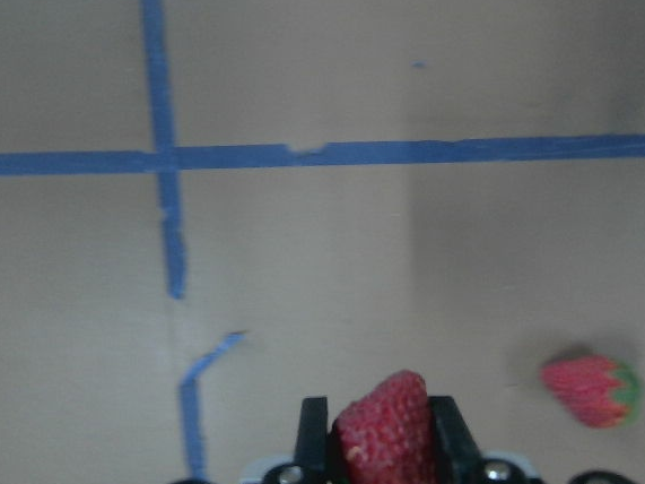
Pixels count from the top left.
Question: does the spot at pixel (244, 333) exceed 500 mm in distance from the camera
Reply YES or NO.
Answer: NO.

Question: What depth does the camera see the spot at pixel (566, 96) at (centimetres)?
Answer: Around 21.9 cm.

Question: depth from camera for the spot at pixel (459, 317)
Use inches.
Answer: Around 9.3 in.

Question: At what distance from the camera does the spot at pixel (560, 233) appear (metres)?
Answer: It's 0.229 m away.

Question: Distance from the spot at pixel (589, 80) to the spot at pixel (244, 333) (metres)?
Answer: Straight line: 0.187 m.

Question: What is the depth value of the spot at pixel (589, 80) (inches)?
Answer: Somewhere near 8.6 in.

